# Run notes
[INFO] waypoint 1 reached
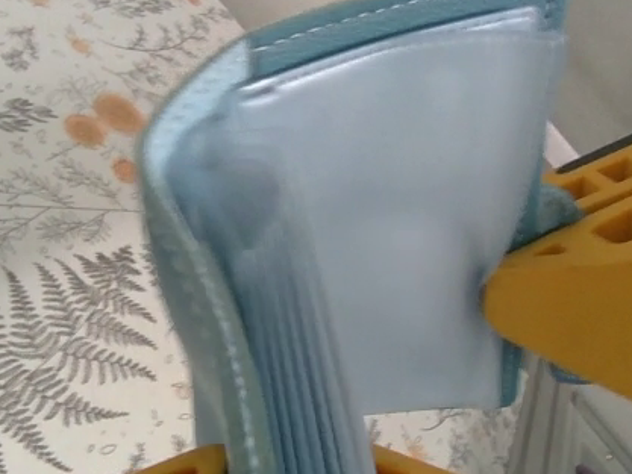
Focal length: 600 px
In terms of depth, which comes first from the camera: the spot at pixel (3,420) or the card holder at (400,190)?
The card holder at (400,190)

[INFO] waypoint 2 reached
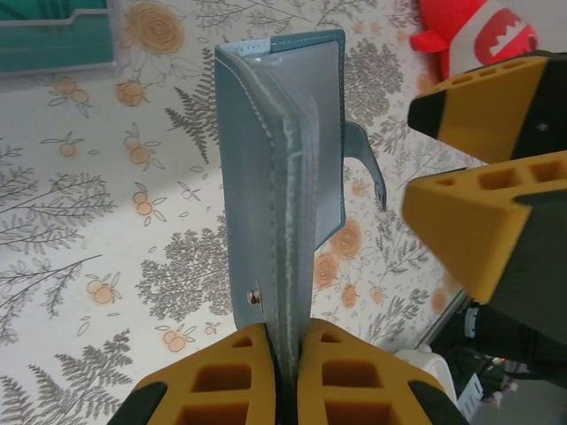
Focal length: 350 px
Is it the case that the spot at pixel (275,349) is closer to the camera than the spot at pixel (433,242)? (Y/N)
Y

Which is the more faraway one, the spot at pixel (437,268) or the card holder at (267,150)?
The spot at pixel (437,268)

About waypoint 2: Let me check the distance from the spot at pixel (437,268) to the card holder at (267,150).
0.40 m

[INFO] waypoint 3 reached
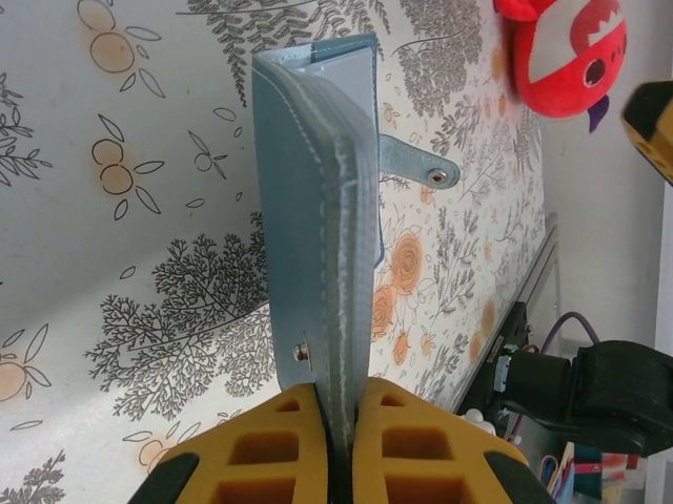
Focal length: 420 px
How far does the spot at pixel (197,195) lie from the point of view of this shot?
0.15 m

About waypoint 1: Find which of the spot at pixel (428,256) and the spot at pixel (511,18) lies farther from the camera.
The spot at pixel (428,256)

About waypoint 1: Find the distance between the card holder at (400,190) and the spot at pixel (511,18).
0.03 m

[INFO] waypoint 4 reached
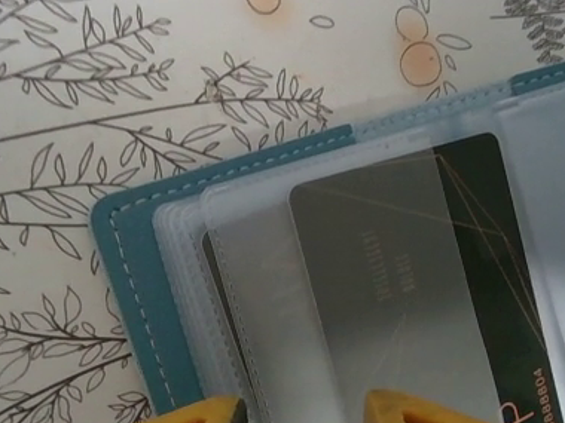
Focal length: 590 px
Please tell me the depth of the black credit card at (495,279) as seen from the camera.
0.13 m

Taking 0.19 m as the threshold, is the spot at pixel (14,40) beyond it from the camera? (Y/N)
N

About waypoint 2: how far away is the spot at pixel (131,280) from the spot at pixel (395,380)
0.21 m

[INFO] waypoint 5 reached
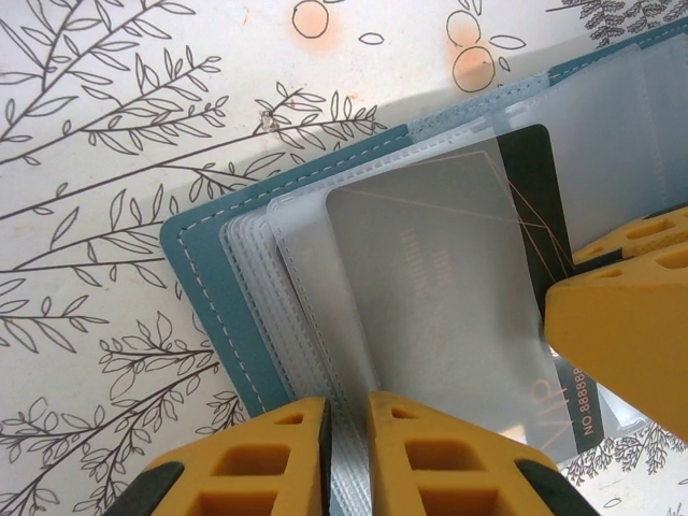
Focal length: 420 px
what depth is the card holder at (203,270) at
0.09 m

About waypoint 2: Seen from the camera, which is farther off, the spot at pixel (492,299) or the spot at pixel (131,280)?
The spot at pixel (131,280)

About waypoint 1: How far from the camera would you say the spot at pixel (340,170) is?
0.11 m

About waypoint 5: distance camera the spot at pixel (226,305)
0.09 m

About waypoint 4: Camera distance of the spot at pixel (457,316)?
0.13 m

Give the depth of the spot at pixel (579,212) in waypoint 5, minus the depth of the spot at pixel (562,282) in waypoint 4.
-0.03 m

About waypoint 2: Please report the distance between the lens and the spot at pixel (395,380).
0.06 m

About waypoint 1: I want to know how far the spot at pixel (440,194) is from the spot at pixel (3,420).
0.24 m

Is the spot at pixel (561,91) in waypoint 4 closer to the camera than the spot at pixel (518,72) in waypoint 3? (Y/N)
Y

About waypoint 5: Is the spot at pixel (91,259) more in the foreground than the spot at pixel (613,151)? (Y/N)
Y

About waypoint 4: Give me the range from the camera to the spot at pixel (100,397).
0.11 m

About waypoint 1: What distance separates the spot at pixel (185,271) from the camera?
0.08 m

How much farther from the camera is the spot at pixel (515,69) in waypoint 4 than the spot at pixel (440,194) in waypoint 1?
0.04 m

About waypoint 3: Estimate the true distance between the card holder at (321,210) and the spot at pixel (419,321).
0.24 m

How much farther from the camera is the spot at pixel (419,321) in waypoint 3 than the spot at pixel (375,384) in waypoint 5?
0.19 m

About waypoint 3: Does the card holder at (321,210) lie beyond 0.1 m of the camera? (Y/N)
N

